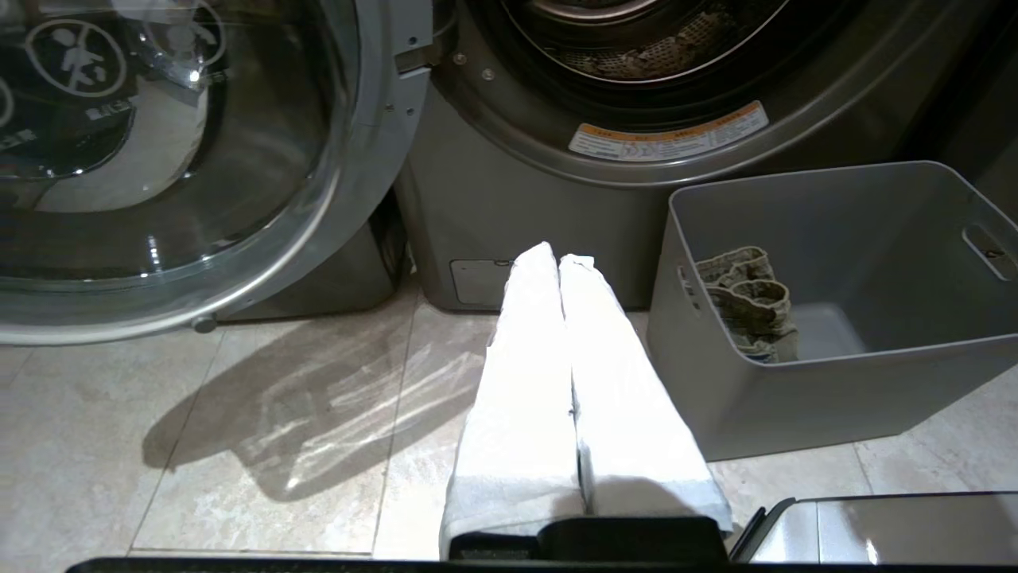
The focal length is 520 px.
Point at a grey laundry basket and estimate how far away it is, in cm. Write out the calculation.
Location: (875, 233)
Endpoints: (818, 170), (852, 440)
Span in pixels = sqrt((852 - 818)^2 + (440 - 170)^2) = 272 px
Actual span: about 36.3 cm
Depth = focal length * actual span / span in pixels = 520 * 36.3 / 272 = 69.4 cm
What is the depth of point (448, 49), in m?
0.538
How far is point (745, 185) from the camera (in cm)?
65.0
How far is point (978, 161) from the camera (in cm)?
64.1
